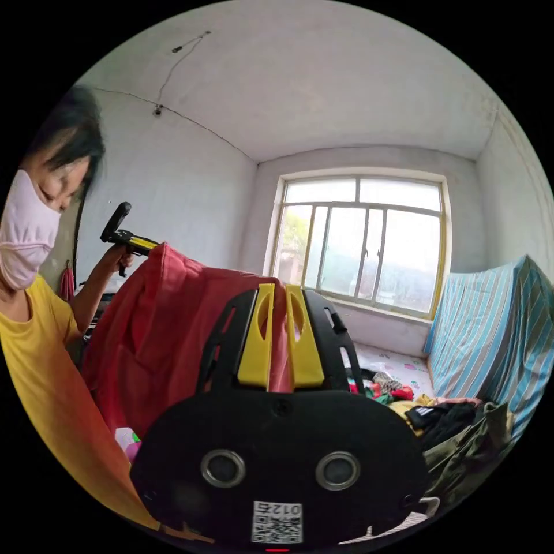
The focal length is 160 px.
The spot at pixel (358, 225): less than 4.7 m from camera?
Yes.
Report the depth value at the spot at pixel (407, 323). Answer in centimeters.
Approx. 146.5 cm.
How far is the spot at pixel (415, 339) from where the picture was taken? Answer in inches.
Approx. 54.8 in.
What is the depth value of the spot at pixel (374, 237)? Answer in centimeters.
Approx. 180.2 cm.
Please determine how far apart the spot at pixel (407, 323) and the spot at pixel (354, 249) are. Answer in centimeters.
Approx. 112.3 cm.
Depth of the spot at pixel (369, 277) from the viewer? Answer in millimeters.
Approx. 1856 mm.
